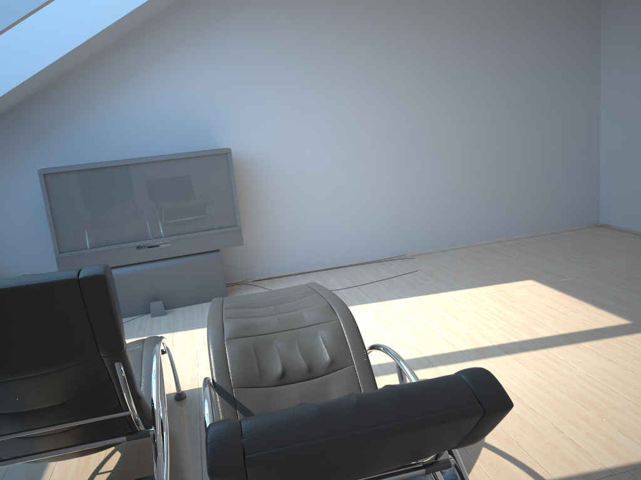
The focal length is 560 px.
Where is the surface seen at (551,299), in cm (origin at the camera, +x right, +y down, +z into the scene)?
(190, 49, 456)

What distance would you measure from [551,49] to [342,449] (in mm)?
6220

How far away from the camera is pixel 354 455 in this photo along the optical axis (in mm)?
1323

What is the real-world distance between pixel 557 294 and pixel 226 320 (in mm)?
3121

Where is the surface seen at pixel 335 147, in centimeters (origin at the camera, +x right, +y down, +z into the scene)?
(16, -99, 592)

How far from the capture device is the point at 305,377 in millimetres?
2493

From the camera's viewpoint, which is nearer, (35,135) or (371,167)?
(35,135)

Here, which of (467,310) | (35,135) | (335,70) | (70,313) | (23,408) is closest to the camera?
(70,313)

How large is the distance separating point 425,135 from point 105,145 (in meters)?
3.34

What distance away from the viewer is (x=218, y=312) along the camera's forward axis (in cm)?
285

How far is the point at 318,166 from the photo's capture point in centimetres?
592

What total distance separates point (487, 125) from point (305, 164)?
2.15 meters

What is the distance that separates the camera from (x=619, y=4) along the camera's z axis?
19.9 feet

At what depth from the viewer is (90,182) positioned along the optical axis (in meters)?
4.95

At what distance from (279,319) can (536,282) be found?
3.12 meters

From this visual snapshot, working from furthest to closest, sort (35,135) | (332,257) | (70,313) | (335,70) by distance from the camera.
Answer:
1. (332,257)
2. (335,70)
3. (35,135)
4. (70,313)

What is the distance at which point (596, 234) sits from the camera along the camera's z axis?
646 centimetres

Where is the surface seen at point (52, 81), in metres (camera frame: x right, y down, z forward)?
(-2.48, -1.47, 5.14)

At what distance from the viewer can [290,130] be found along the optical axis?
228 inches

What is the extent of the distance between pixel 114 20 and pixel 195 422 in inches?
132

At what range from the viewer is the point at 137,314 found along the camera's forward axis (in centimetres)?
522

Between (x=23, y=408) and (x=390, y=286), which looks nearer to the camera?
(x=23, y=408)

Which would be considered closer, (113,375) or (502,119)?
(113,375)
